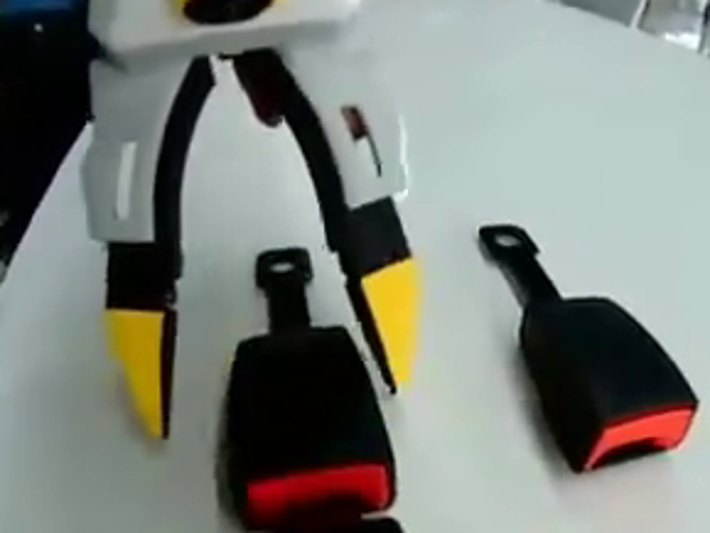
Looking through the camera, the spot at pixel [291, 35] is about 142 millimeters away.
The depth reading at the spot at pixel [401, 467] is 170 millimeters.
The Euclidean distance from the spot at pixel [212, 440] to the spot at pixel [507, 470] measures 109 millimeters.
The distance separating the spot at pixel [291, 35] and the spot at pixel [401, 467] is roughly 145 millimeters.
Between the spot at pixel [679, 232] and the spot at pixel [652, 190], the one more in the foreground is the spot at pixel [679, 232].
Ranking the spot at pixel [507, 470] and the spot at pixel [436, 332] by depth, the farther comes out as the spot at pixel [436, 332].
